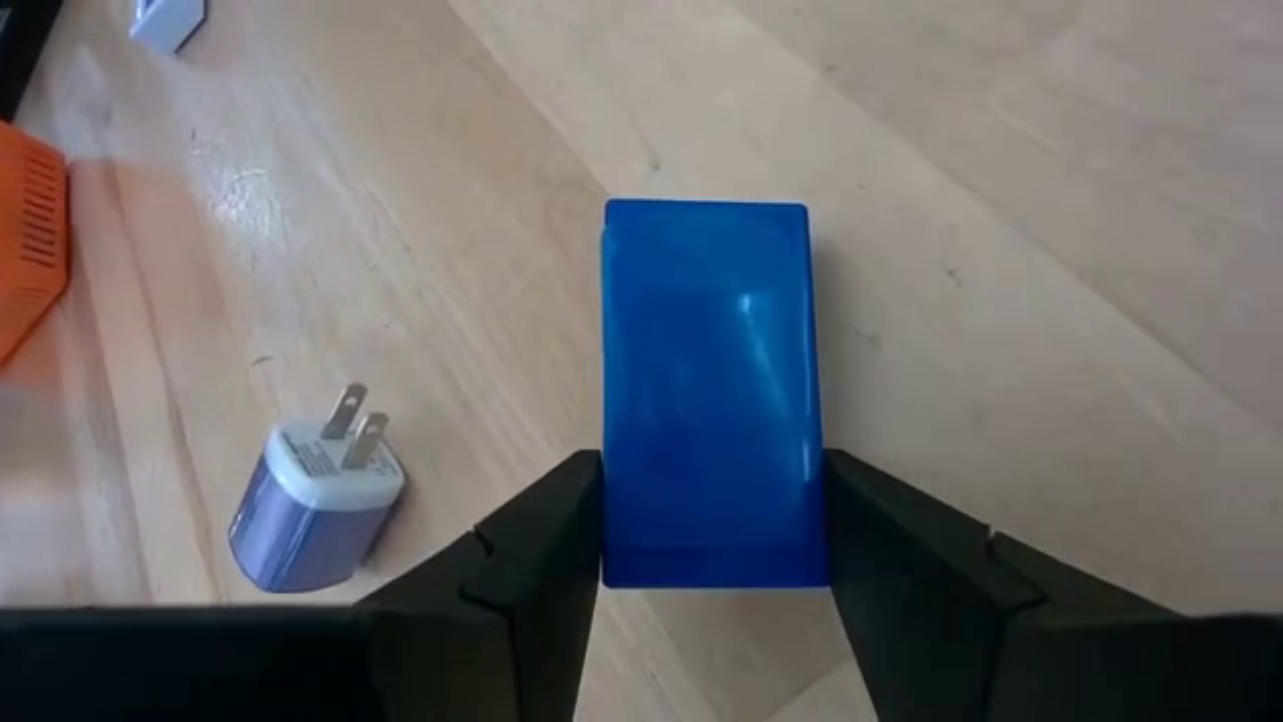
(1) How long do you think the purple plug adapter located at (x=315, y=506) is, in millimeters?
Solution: 50 mm
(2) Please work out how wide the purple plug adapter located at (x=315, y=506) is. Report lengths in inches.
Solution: 1.3 in
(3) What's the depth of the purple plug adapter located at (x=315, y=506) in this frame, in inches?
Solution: 6.2 in
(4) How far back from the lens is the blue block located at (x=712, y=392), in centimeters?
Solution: 10.1 cm
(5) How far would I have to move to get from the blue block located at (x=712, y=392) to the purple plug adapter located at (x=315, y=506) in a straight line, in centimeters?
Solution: 11.1 cm
